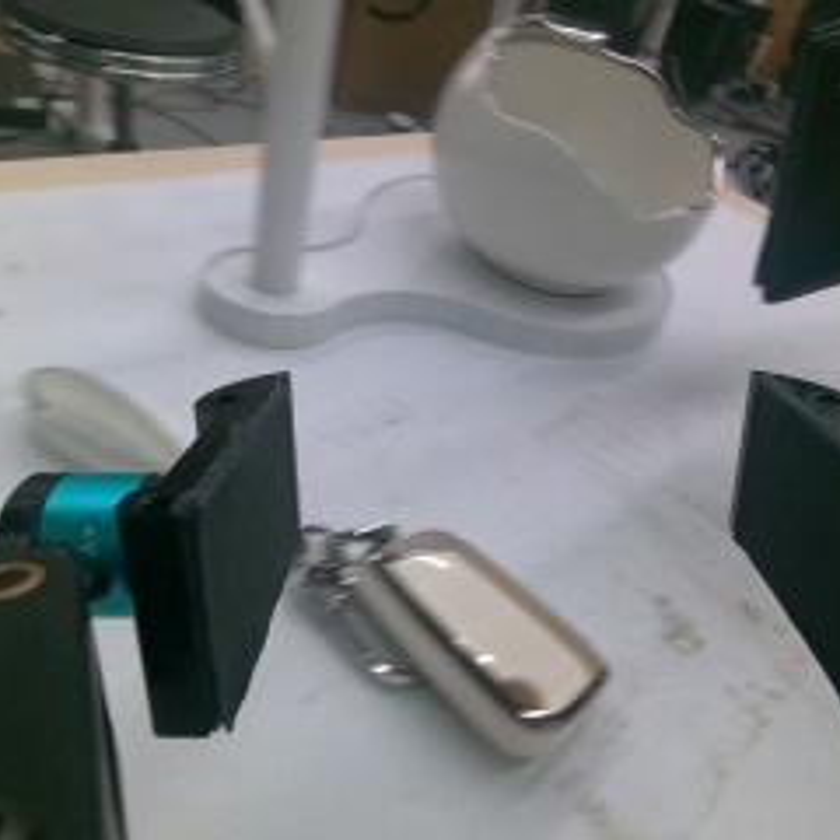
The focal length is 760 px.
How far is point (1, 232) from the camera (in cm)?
31.2
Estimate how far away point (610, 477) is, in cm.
28.4
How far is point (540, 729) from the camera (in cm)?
17.5
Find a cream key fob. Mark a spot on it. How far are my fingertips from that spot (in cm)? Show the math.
Where the fingertips would meet: at (516, 470), depth ≈ 11.4 cm
Cream key fob: at (491, 645), depth ≈ 18.8 cm
Ahead = object depth − fingertip depth = 18.8 − 11.4 = 7.4 cm
Right of the fingertips ≈ 0.0 cm
Down from the fingertips ≈ 4.8 cm
Distance = √(ahead² + right² + down²) = √(7.4² + 0.0² + 4.8²) = 8.8 cm
